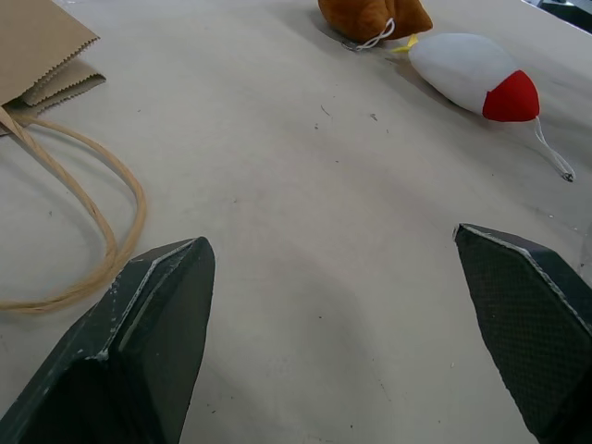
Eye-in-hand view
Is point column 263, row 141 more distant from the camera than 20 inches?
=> No
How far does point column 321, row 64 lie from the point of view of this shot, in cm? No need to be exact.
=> 28 centimetres
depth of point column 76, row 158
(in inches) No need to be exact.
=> 6 inches
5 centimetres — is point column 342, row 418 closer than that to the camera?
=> No
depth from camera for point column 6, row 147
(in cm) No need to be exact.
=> 16 centimetres
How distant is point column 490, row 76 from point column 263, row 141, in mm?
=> 178 millimetres
